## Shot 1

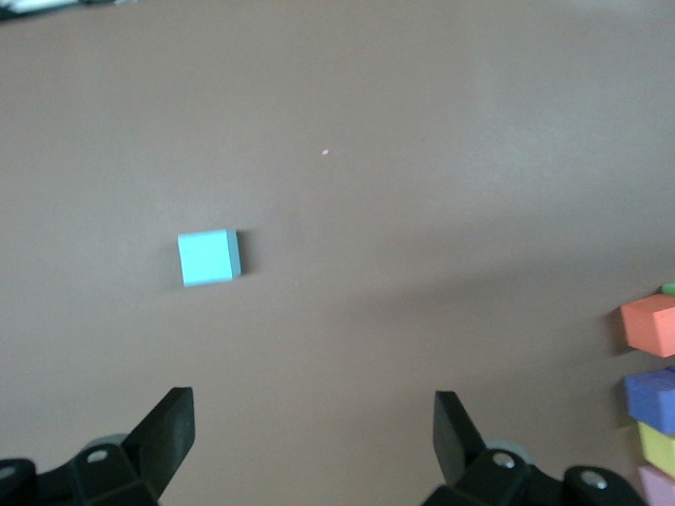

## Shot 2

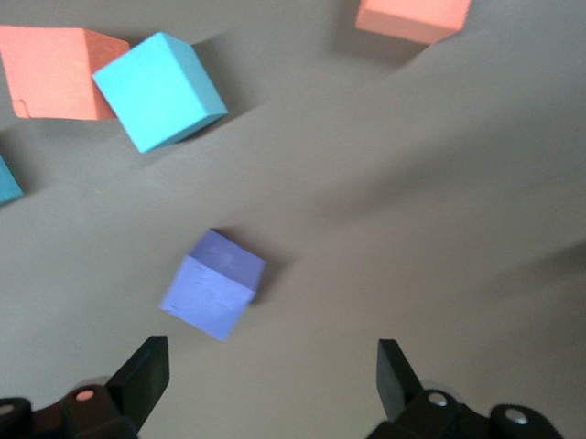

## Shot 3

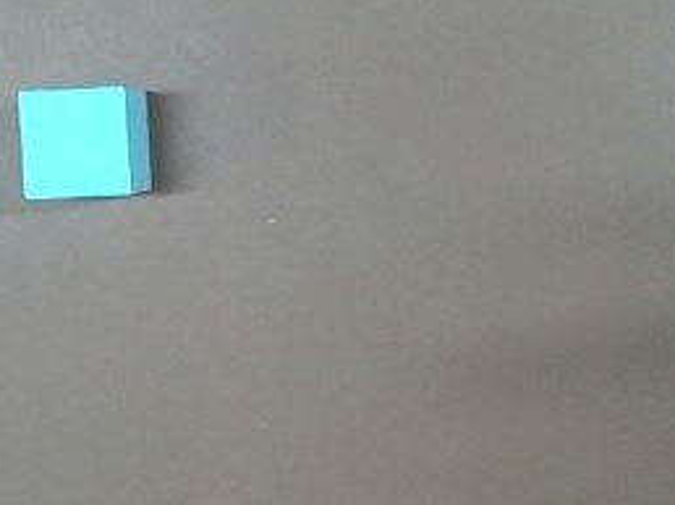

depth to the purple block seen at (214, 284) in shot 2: 29.1 centimetres
